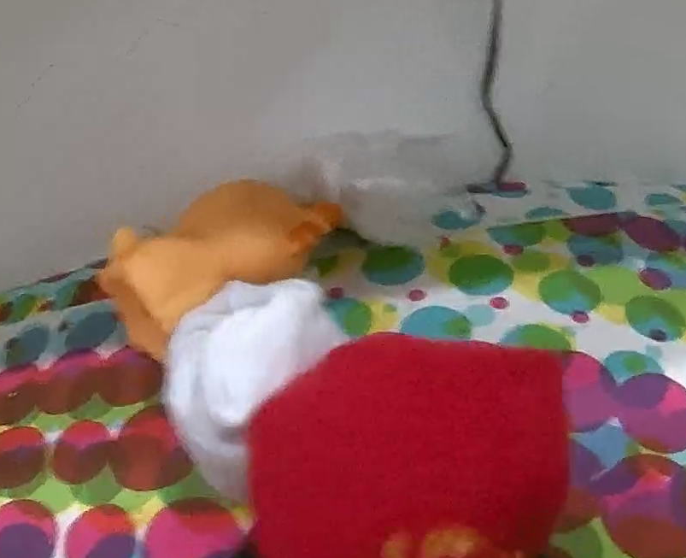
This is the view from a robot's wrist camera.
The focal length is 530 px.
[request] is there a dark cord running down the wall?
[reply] yes, there is
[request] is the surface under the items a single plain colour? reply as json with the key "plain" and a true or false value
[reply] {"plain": false}
[request] From this vantage point, how far off is the spot at pixel 95,55? Roughly is fine.
[reply] It's about 19 centimetres away.
[request] Camera distance of the spot at pixel 512,386? Roughly is fine.
[reply] Its depth is about 9 centimetres.
[request] what is distance between the spot at pixel 60,472 and the spot at pixel 456,53
Roughly is fine.
[reply] The distance is about 22 centimetres.
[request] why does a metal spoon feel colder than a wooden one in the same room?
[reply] metal conducts heat away from your hand faster than wood does, so it feels colder even at the same temperature.
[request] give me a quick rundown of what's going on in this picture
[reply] a few soft-looking items are sitting on a surface covered in colourful dots, including a red fabric piece up close, a bunched white cloth and something orange behind it. there's clear plastic near the pale wall, and a dark cord hangs down at the back. the picture is a bit blurry.
[request] Quick check: how far is the point located at 407,463 from the orange toy located at 219,249? Roughly is fine.
[reply] I'd say 10 centimetres.
